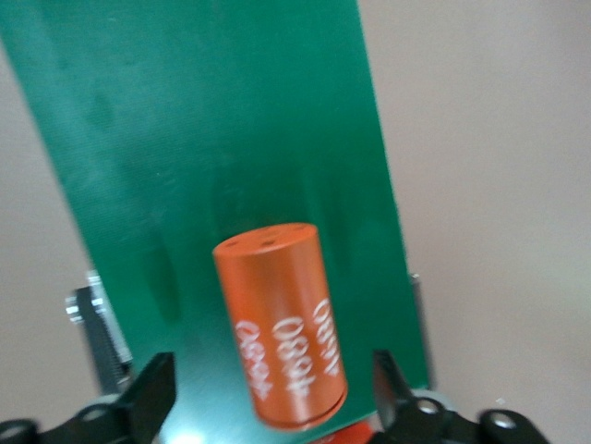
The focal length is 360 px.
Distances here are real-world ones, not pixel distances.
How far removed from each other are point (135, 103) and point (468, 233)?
0.833ft

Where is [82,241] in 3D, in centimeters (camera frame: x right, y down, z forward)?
(-9.4, 0.7, 15.5)

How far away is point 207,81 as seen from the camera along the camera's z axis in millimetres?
155

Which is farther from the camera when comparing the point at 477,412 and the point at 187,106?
the point at 477,412

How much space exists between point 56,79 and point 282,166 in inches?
3.87

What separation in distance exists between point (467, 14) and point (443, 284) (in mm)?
204

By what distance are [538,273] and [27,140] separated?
0.393m

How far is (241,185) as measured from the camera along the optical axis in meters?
0.167

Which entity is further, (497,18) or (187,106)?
(497,18)

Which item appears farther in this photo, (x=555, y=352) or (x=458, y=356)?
(x=555, y=352)

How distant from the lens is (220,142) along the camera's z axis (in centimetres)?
16.1

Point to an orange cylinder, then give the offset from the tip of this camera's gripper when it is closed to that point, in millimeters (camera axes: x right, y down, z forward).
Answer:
(282, 324), offset (4, -24, -23)

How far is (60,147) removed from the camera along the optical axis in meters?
0.147

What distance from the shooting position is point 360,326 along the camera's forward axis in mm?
194

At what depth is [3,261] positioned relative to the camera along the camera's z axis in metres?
0.209

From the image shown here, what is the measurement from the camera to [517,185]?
29.2cm

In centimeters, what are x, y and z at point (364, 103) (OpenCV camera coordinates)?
(3.2, -5.9, 17.3)

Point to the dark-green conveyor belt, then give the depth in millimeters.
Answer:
(232, 139), 162 millimeters

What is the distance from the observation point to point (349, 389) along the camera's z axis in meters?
0.202
